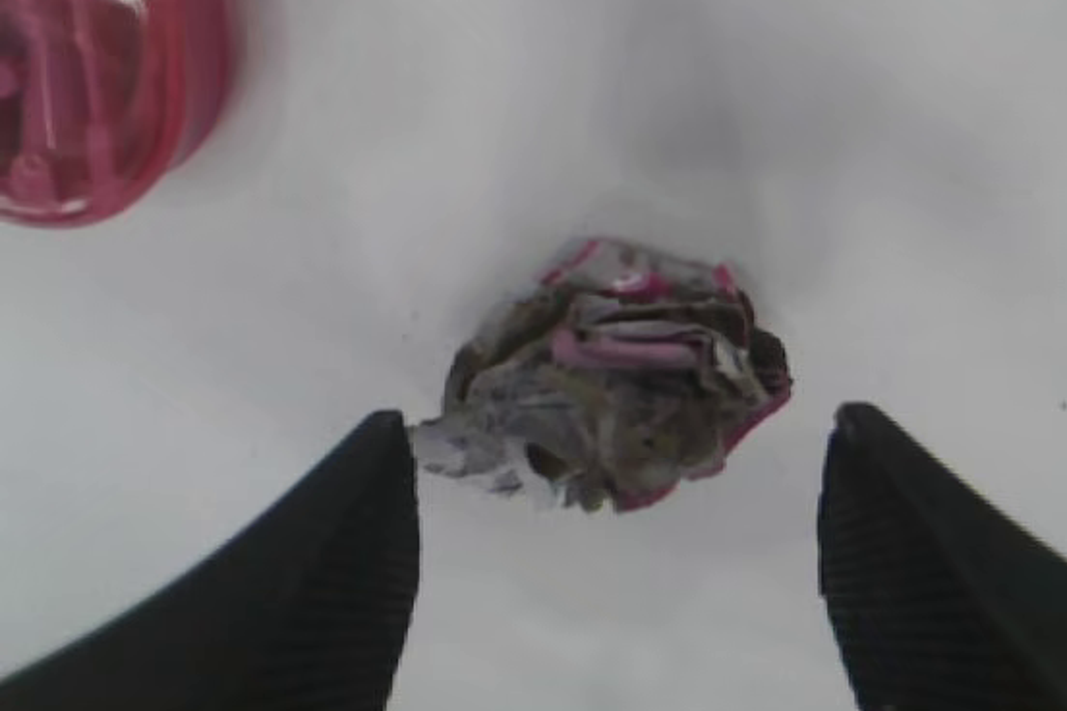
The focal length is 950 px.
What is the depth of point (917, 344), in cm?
14.5
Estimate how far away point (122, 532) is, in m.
0.157
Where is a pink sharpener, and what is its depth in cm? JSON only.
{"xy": [99, 43], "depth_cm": 10.7}
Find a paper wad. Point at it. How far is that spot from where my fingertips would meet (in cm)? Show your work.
Where the fingertips would meet: pixel (612, 434), depth ≈ 12.1 cm
Paper wad: pixel (605, 371), depth ≈ 12.3 cm
Forward = object depth - fingertip depth = 12.3 - 12.1 = 0.2 cm
Right of the fingertips ≈ -0.1 cm
Down from the fingertips ≈ -0.8 cm
Straight-line distance = √(forward² + right² + down²) = √(0.2² + (-0.1)² + (-0.8)²) = 0.8 cm
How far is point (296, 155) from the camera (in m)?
0.131
